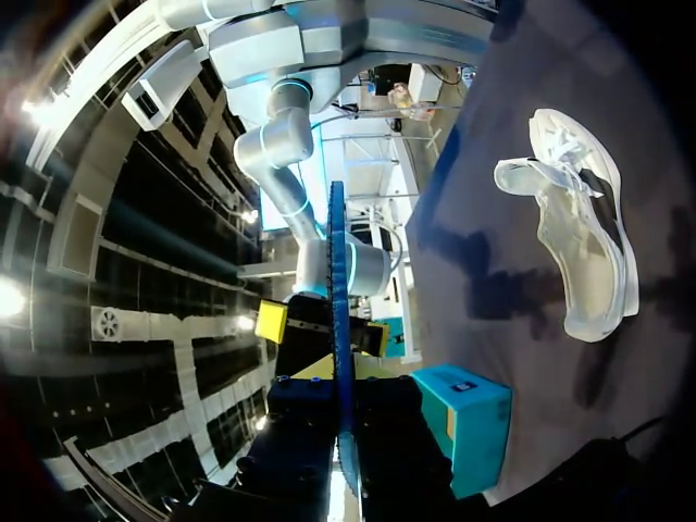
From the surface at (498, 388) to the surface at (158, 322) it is 460 cm.
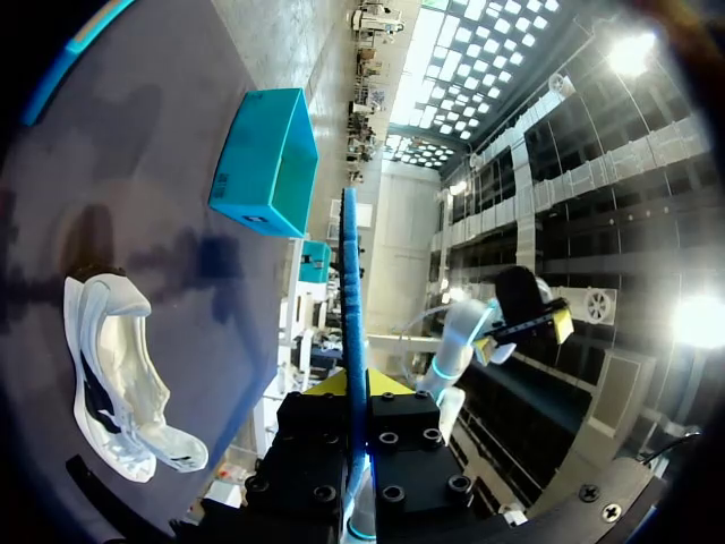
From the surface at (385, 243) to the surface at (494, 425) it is 593 cm.
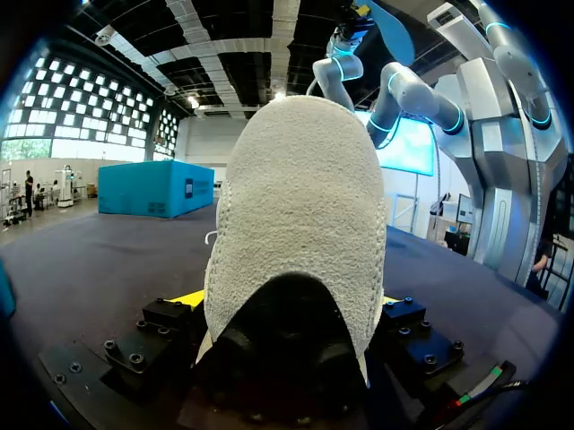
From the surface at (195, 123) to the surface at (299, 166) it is 744 cm.
